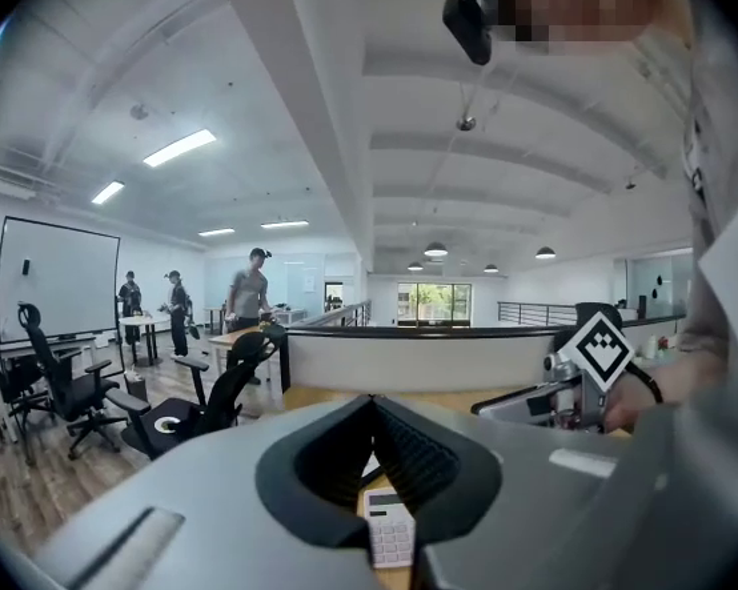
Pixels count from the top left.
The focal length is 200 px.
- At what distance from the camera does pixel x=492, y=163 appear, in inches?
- I'd estimate 129.6in.
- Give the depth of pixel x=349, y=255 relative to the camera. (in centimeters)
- 593.8cm, roughly.
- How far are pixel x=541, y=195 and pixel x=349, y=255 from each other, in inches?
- I get 222.1in.
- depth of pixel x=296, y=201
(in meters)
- Approximately 5.175m.
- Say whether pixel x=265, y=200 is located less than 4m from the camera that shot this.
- no
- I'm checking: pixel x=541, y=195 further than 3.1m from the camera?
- yes
